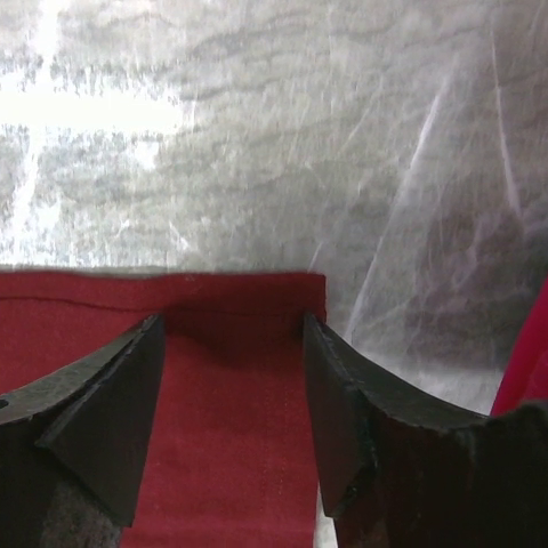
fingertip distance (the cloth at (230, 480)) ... 7.1 centimeters
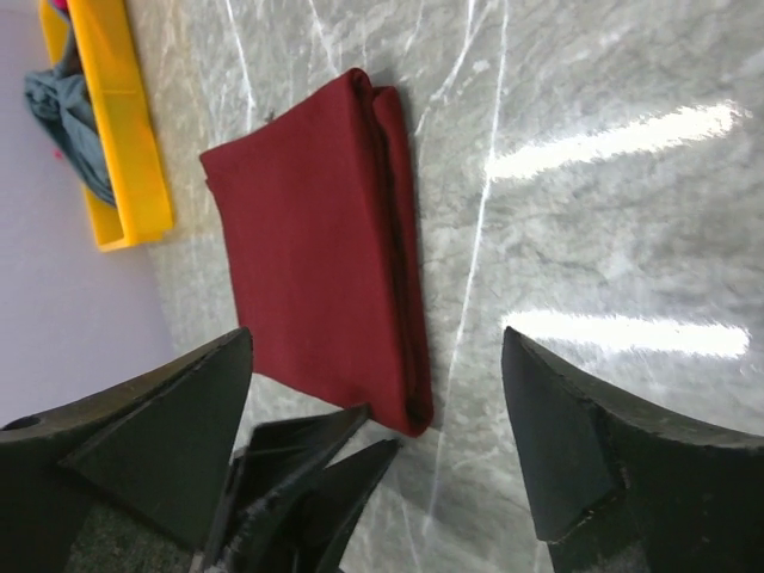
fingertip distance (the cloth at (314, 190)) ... 17.9 centimeters
